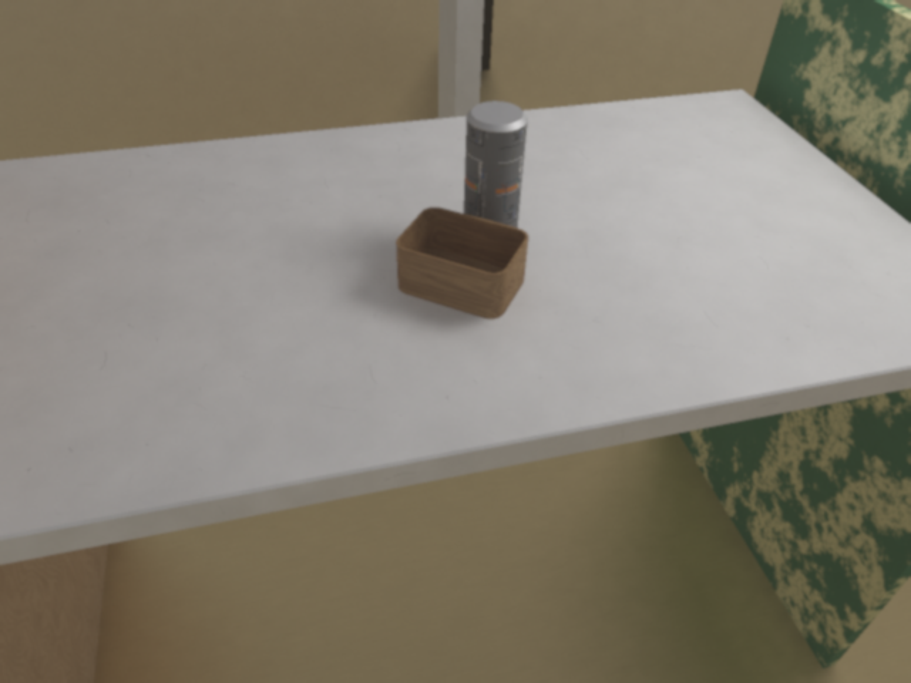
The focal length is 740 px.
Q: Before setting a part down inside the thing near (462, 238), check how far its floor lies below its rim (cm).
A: roughly 4.6 centimetres
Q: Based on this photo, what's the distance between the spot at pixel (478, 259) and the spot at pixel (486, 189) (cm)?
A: roughly 7.0 centimetres
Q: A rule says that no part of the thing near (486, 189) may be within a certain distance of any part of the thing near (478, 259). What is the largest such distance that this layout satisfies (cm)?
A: roughly 0.8 centimetres
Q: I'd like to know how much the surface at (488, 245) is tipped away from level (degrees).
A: roughly 90°
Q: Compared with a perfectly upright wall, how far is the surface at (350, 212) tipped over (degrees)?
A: roughly 90°
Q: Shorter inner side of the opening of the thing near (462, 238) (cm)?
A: roughly 6.9 centimetres
